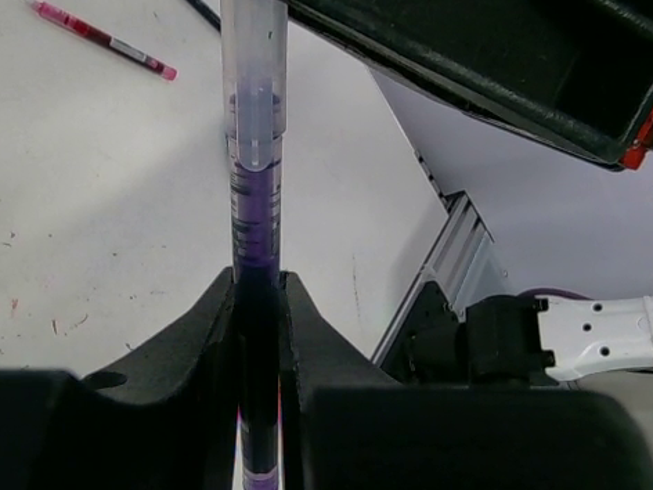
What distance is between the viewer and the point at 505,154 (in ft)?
2.373

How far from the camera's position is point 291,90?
1.797 ft

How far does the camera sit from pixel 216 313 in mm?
107

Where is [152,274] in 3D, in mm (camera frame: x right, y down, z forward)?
(-124, 21, 380)

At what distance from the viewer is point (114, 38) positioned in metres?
0.390

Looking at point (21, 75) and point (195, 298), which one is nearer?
point (21, 75)

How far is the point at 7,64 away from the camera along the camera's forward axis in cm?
33.1

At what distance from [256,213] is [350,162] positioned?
1.649 feet

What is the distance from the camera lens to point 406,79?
125mm

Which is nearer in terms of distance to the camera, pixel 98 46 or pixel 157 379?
pixel 157 379

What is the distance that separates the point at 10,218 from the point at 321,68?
0.386 metres

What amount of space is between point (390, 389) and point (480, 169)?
75.4 cm

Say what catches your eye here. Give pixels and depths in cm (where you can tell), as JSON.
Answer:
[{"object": "clear cap", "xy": [255, 6]}, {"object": "purple pen", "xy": [255, 227], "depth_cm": 10.5}]

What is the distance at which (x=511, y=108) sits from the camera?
99 millimetres

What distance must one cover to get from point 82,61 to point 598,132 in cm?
36.8

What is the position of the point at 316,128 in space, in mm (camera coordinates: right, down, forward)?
(-11, -123, 564)

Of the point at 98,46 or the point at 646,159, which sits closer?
the point at 98,46

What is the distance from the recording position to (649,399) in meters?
0.962
